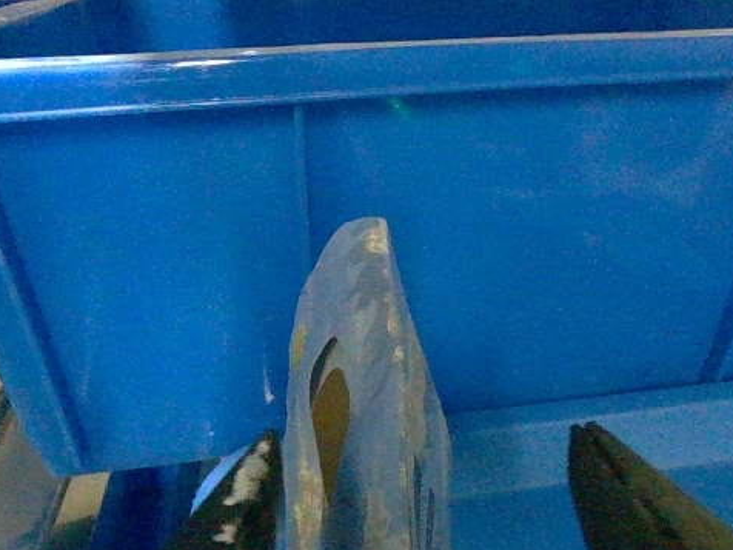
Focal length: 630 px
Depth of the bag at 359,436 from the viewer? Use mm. 97 millimeters
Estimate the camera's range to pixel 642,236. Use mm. 242 millimeters
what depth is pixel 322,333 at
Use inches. 5.2 inches
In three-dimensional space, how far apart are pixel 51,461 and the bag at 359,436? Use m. 0.208 meters
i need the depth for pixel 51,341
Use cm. 22.4 centimeters
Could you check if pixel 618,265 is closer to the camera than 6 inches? No
